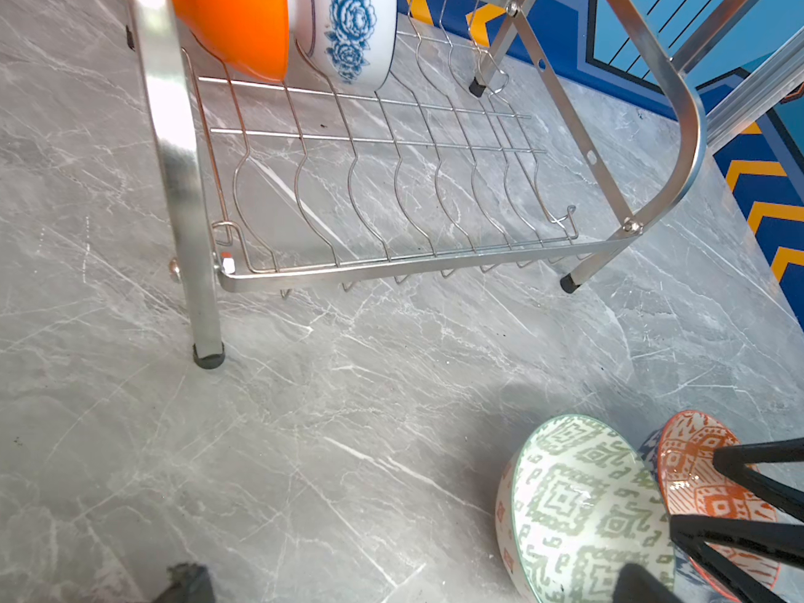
So in this frame, is the gripper off to the right or the left of the dish rack at (x=438, y=133)?
A: left B: right
A: left
left or right: gripper position relative to the orange-patterned bowl at (x=700, y=491) in the image?
A: left B: right
A: left
Would the fingertips stop short of being level with the dish rack at (x=438, y=133) if the gripper moved 180 millimeters the way it points?
A: No B: Yes
B: Yes
